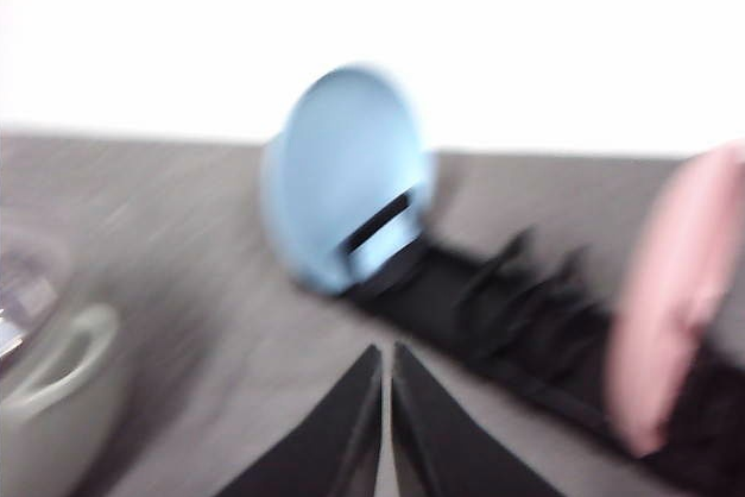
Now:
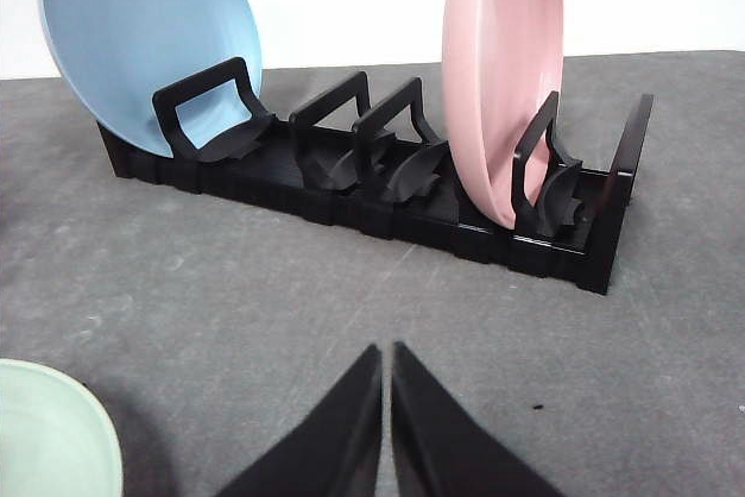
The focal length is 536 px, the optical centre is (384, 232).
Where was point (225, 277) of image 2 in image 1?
hidden
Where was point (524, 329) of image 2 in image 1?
out of view
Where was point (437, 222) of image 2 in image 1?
[589, 416]
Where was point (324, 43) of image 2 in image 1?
[475, 133]
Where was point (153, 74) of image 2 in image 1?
[338, 211]
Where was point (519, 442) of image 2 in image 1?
out of view
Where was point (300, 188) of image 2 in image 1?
[461, 348]
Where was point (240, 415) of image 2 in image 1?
out of view
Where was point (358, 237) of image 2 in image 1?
[511, 402]
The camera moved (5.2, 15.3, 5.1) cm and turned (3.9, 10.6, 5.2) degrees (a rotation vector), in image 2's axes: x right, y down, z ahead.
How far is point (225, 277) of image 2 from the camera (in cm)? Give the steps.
Same point in image 1: hidden, so can't triangulate
Depth by eye ~ 34.2 cm
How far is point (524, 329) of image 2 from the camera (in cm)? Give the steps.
Same point in image 1: out of view, so can't triangulate
Depth by eye ~ 29.3 cm
